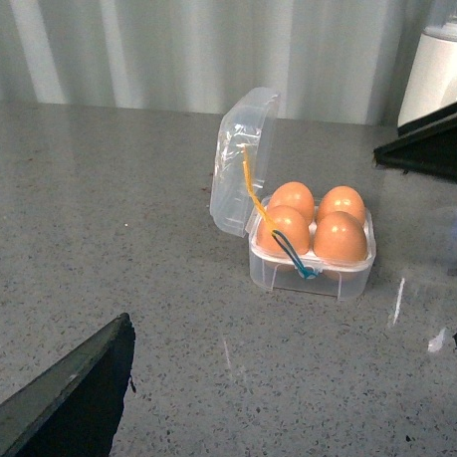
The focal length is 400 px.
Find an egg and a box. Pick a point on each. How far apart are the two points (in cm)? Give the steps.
Egg: pixel (293, 194), depth ≈ 33.1 cm
Box: pixel (248, 123), depth ≈ 25.6 cm
Difference across the image ≈ 5.0 cm
Depth difference = 33.1 - 25.6 = 7.5 cm
Distance = √(difference across the image² + depth difference²) = √(5.0² + 7.5²) = 9.0 cm
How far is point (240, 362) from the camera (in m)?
0.253
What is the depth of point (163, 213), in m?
0.412
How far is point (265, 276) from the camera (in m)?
0.310
